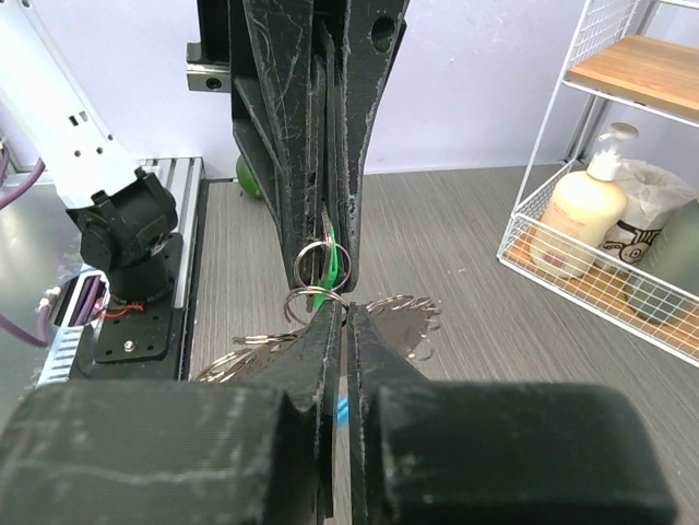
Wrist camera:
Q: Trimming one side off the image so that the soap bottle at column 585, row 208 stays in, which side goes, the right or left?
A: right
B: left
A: B
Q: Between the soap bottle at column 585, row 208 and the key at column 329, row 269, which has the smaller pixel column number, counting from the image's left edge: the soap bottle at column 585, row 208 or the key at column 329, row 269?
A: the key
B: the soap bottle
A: A
